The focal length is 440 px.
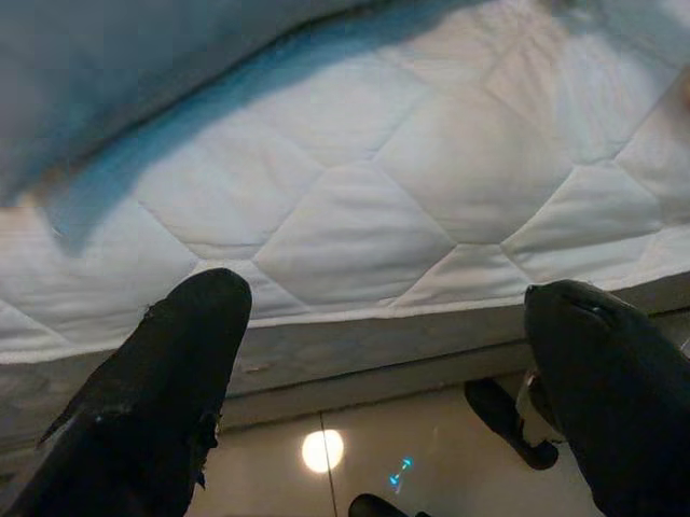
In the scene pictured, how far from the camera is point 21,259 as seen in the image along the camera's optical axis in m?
0.29

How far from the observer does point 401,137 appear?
0.30 metres

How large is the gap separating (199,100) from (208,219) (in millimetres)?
86

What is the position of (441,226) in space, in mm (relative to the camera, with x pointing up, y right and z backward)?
(22, 64, -309)

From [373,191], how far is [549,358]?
22.4cm

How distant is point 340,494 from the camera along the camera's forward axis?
0.75 metres

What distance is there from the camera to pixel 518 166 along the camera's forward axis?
1.013 feet

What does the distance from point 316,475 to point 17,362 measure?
0.57m

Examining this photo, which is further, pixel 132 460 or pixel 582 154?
pixel 582 154

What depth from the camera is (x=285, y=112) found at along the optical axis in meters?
0.31

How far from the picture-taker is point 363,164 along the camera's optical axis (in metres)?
0.30

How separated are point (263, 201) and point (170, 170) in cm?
6.5

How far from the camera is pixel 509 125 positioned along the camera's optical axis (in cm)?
30.7

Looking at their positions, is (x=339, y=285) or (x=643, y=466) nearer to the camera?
(x=643, y=466)

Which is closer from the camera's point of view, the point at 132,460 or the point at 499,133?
the point at 132,460

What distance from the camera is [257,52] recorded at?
32.0cm

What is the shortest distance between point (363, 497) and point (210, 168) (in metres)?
0.64

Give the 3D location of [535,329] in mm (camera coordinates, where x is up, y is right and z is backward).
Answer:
(-15, 40, -96)

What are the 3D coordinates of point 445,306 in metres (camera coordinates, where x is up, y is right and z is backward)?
(-0.035, 0.070, -0.325)

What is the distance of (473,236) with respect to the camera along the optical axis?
31.2cm

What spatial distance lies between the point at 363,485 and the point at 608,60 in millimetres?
708
